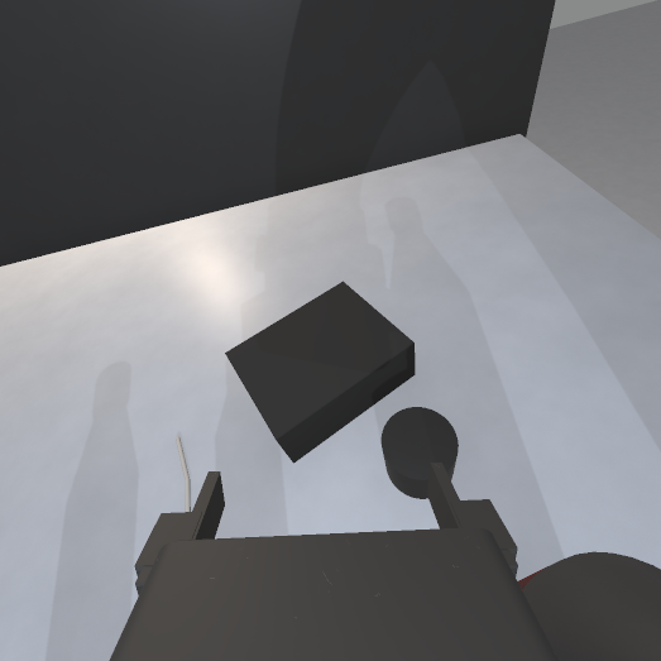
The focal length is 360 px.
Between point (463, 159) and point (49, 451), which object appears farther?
point (463, 159)

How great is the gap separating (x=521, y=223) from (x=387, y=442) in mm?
349

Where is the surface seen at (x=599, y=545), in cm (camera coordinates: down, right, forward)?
(13.9, 17.4, 23.2)

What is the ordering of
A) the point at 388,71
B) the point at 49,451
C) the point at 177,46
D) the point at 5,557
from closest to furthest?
the point at 5,557 → the point at 49,451 → the point at 177,46 → the point at 388,71

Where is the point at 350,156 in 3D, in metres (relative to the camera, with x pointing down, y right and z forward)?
(-0.283, 0.033, 0.573)

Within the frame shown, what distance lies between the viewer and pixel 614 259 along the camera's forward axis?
0.378 metres

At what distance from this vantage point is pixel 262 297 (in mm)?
446

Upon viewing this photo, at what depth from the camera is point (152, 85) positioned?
0.467m

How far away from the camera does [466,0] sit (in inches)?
17.62

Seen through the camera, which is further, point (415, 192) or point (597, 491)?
point (415, 192)

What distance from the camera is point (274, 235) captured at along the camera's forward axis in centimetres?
52.9

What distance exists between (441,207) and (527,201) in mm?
109

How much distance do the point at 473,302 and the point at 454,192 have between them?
21.9 centimetres

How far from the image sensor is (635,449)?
26.2cm

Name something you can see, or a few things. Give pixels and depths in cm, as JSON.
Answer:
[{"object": "cylinder", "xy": [417, 448], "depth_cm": 24.8}, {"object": "bottle", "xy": [611, 617], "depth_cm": 9.7}, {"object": "box", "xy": [322, 368], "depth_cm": 29.7}]

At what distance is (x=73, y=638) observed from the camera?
25.4 cm

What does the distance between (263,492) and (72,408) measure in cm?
25.0

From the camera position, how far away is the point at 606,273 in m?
0.369
